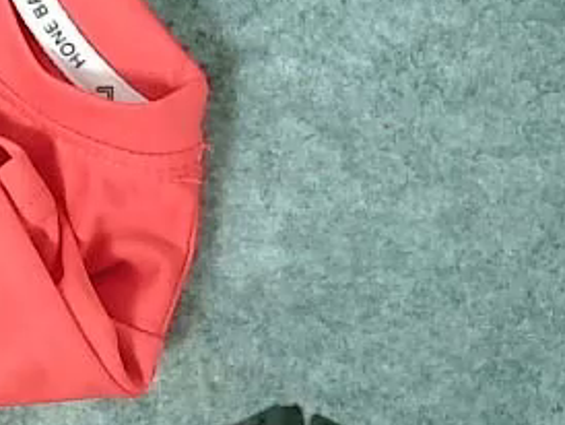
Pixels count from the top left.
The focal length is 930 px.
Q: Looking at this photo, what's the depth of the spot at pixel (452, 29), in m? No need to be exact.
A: approx. 0.28 meters
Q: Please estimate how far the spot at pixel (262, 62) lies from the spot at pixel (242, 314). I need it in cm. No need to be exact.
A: approx. 7 centimeters
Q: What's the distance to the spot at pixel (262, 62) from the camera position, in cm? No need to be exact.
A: approx. 27 centimeters
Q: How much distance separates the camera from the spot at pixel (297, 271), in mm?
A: approx. 276 millimeters
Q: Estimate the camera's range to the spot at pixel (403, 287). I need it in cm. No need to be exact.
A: approx. 28 centimeters
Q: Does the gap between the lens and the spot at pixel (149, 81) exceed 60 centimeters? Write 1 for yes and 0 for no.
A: 0
